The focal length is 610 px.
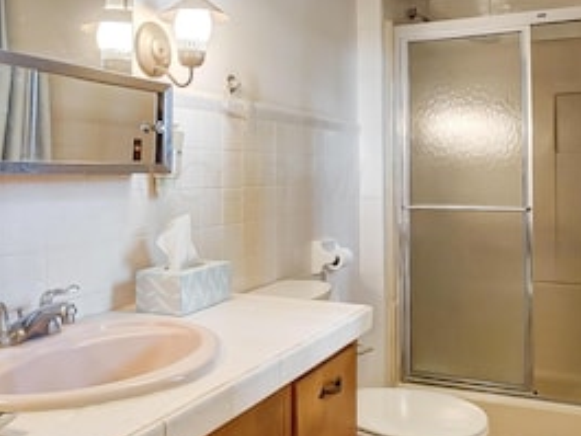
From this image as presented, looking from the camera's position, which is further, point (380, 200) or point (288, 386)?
point (380, 200)

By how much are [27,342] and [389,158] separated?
6.90ft

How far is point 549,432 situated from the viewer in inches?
105

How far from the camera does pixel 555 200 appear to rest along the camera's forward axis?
10.3 ft

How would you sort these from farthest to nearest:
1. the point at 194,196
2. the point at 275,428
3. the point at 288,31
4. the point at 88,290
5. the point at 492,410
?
the point at 492,410, the point at 288,31, the point at 194,196, the point at 88,290, the point at 275,428

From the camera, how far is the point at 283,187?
217cm

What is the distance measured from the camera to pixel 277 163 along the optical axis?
2122 millimetres

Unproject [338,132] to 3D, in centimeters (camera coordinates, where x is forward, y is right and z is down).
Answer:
(264, 21, -38)

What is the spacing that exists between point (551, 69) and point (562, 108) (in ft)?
0.68

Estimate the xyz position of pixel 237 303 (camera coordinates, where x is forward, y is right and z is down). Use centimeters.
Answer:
(156, -14, 21)

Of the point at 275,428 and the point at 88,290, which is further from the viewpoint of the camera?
the point at 88,290

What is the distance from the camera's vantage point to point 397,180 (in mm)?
2996

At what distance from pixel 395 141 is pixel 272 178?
1079mm

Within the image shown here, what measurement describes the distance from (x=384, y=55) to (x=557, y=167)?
3.55 ft

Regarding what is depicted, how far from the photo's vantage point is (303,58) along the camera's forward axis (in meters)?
2.32

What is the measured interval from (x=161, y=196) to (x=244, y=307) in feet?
1.19

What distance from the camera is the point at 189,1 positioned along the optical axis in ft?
4.88

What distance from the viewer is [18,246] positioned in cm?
119

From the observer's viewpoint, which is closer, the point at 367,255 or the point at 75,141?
the point at 75,141

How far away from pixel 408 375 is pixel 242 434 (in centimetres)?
219

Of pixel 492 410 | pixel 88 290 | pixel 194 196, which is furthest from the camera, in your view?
pixel 492 410

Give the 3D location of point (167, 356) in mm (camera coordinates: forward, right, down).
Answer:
(1227, -246, 271)

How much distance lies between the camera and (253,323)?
1.36 metres
